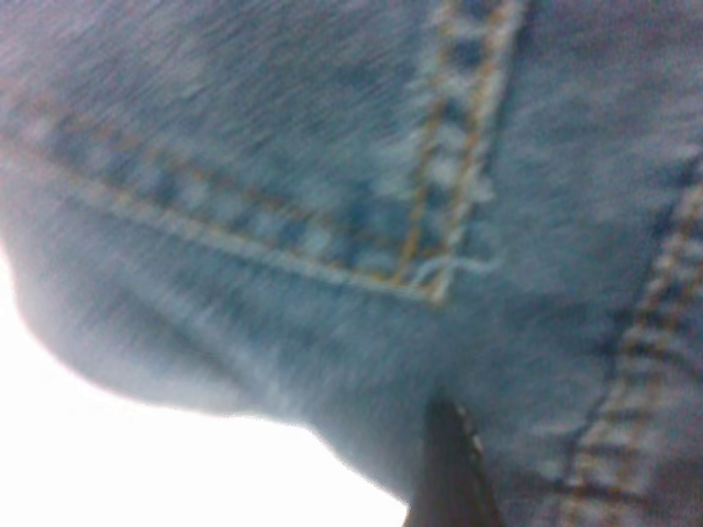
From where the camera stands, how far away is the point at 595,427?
4.68 inches

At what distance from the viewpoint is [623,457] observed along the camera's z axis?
0.335ft

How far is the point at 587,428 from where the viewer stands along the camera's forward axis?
120 millimetres

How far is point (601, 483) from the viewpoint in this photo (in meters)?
0.116
